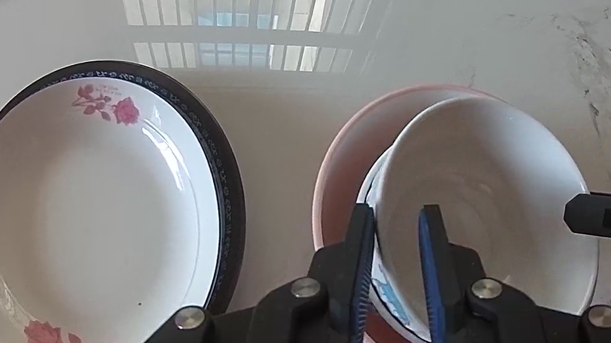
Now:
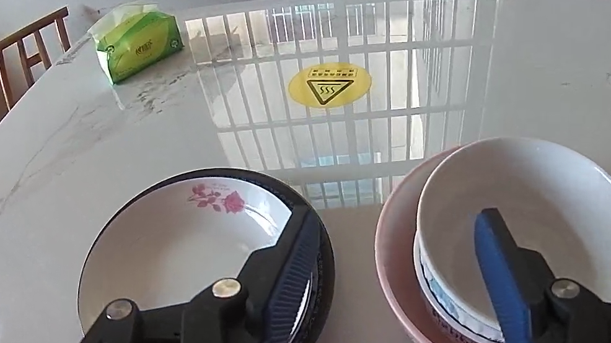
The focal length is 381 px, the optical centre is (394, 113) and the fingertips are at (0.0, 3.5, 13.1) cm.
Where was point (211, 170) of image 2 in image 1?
[102, 63]
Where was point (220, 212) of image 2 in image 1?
[110, 121]
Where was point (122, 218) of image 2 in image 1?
[4, 124]
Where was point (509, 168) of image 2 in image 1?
[476, 133]
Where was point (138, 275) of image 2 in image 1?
[23, 193]
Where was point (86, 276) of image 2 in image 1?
out of view
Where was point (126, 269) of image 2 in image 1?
[10, 185]
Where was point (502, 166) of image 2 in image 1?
[468, 130]
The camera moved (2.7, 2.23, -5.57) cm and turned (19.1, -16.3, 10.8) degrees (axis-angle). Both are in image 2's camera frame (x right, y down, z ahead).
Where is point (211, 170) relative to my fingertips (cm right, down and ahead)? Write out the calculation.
Match in image 1: (102, 63)
Lens distortion: too large to triangulate
Estimated depth ≈ 29.0 cm
Right of the camera ≈ -15.3 cm
Down from the camera ≈ 4.8 cm
Offset = (right, down, depth) − fingertips = (-15.3, 4.8, 29.0) − (0.0, 3.5, 13.1) = (-15.3, 1.3, 15.9) cm
Between the fingers? no
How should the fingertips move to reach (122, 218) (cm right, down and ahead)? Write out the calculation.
Match in image 1: (4, 124)
Lens distortion: large, but it has little effect on this depth
Without the rotation = (4, 124) rotated by (-19.1, 16.3, -10.8) degrees = (175, 298)
Disparity in y = 298 − 218 = 80 px
Pixels from centre = 298 − 113 = 185 px
Depth = (focal length × move down − pixels from centre × move ahead) ÷ disparity = (381 × 2.23 − 185 × (-5.57)) ÷ 80 = (849.63 − (-1030.45)) ÷ 80 = 1880.08 ÷ 80 = 23.5 cm
Right of the camera ≈ -21.4 cm
Down from the camera ≈ 8.3 cm
Offset = (right, down, depth) − fingertips = (-21.4, 8.3, 23.5) − (0.0, 3.5, 13.1) = (-21.4, 4.8, 10.4) cm
Between the fingers? no
